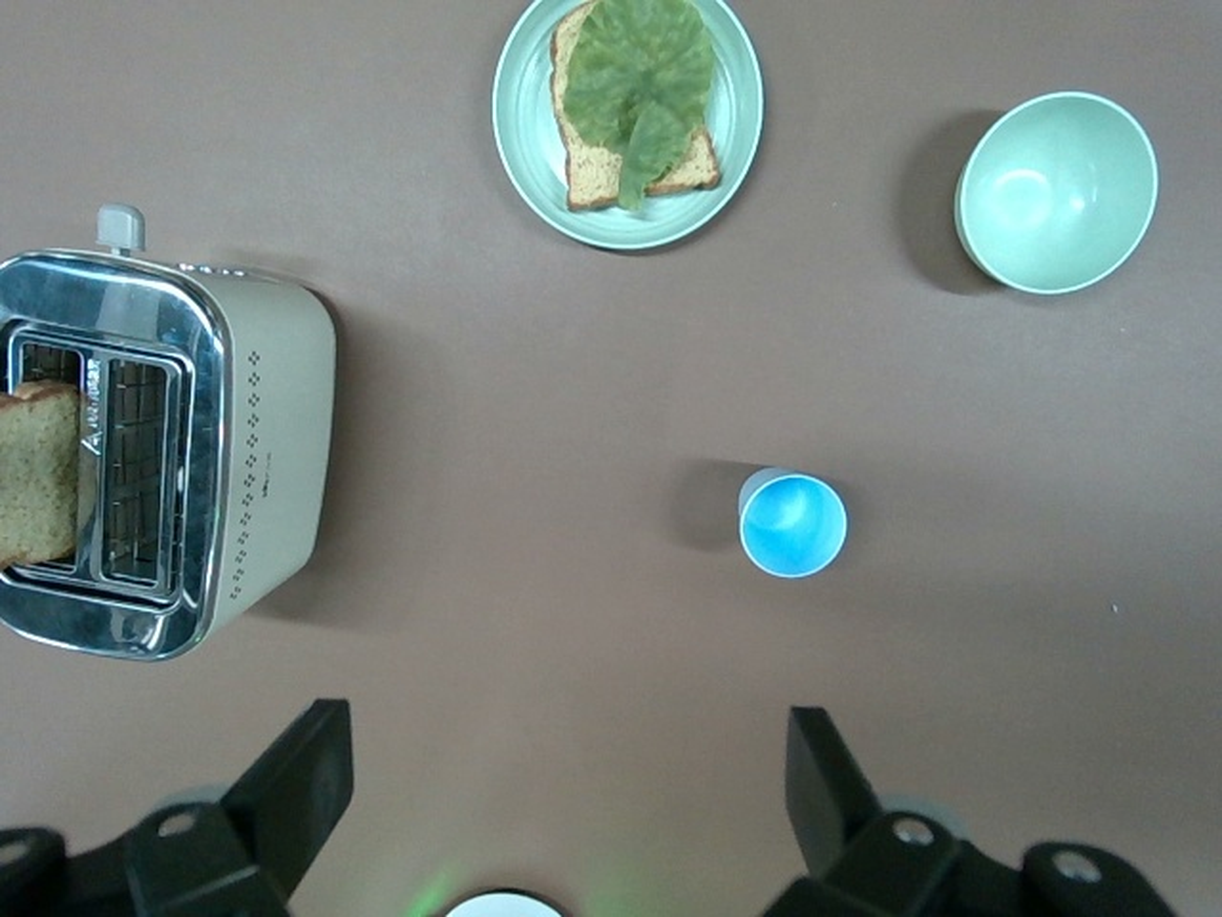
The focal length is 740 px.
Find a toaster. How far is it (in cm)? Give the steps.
Location: (201, 363)
Edges: (168, 264), (168, 658)
Apparent size = 658 - 264 = 394 px
Real size ≈ 25.2 cm
Distance = focal length * real size / apparent size = 740 * 25.2 / 394 = 47.3 cm
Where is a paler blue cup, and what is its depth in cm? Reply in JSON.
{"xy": [791, 514], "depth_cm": 60.9}
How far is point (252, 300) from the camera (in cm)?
48.3
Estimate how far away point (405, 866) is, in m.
0.696
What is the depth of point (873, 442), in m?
0.606
